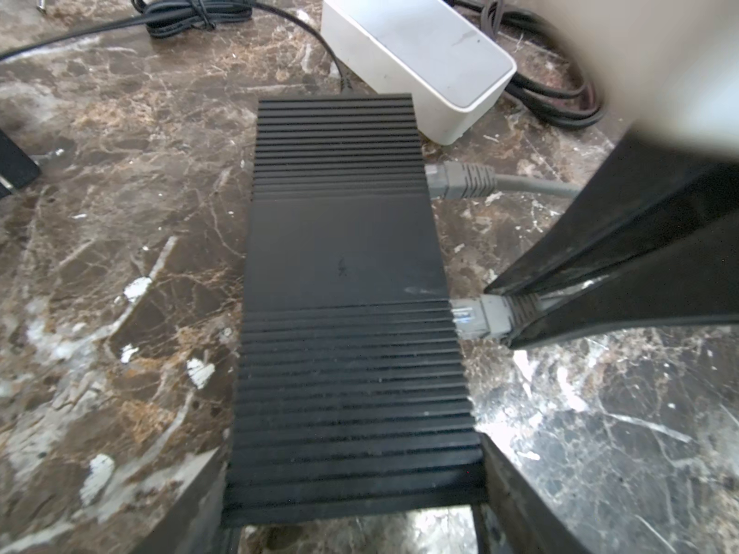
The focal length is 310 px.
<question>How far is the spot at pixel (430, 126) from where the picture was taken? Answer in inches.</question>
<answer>Looks like 6.8 in.</answer>
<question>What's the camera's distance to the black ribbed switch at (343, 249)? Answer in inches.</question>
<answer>The black ribbed switch at (343, 249) sits about 4.0 in away.</answer>
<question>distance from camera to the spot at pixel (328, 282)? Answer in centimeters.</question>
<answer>It's roughly 9.6 cm from the lens.</answer>
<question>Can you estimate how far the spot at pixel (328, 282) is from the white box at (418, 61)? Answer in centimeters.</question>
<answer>Close to 13.7 cm.</answer>
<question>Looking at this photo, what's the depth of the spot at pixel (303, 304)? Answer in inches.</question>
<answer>The depth is 3.7 in.</answer>
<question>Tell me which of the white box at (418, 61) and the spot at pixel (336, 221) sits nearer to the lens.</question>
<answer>That would be the spot at pixel (336, 221).</answer>
